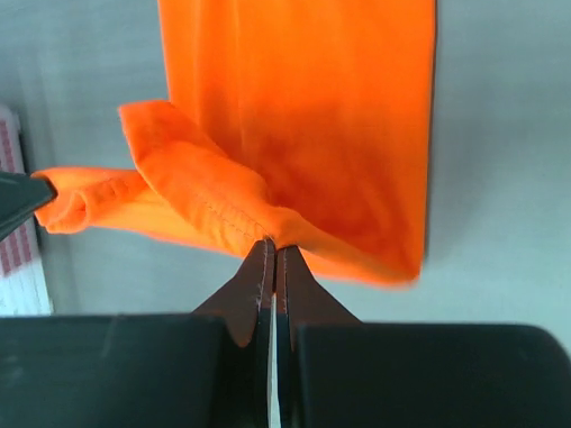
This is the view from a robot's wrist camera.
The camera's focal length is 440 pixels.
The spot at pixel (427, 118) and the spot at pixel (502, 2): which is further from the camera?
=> spot at pixel (427, 118)
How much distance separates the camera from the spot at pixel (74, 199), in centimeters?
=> 25.5
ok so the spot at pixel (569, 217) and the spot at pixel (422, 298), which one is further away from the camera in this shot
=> spot at pixel (422, 298)
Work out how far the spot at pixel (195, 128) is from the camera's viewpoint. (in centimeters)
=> 23.8
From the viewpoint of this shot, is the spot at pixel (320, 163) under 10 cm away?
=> Nope
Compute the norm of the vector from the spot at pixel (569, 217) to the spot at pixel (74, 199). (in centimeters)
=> 25.8
